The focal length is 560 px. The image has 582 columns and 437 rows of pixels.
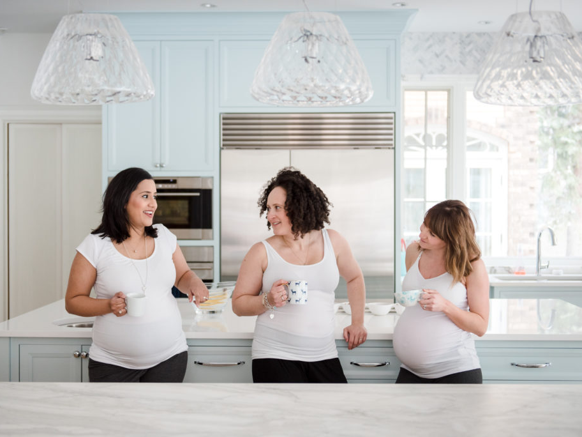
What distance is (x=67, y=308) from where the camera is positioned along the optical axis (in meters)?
1.91

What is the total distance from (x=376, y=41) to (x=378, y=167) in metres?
0.84

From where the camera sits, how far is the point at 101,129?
440cm

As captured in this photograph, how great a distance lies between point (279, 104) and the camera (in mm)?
1931

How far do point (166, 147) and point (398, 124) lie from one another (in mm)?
1596

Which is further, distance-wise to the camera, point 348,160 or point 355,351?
point 348,160

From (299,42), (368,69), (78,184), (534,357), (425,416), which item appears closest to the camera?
(425,416)

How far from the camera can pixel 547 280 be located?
4.23m

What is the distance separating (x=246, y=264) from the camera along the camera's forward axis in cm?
189

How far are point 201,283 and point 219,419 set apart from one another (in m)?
1.07

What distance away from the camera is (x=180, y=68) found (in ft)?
12.6

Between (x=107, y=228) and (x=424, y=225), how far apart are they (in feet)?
3.63

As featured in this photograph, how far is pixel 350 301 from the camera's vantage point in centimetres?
210

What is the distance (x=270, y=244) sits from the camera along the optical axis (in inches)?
75.6

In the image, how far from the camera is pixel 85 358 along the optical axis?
218 cm

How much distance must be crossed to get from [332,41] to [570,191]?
11.8ft

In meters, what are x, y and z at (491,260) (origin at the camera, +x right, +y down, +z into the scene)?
(1.62, 0.34, 4.54)

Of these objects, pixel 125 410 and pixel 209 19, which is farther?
pixel 209 19

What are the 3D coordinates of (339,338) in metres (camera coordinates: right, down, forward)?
(0.18, 0.45, 2.11)

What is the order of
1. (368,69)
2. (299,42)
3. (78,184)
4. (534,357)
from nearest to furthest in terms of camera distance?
(299,42), (534,357), (368,69), (78,184)

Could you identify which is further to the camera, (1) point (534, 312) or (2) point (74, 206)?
(2) point (74, 206)

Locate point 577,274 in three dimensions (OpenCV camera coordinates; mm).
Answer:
(2299, 447, 4486)

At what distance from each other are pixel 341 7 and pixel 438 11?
2.34ft
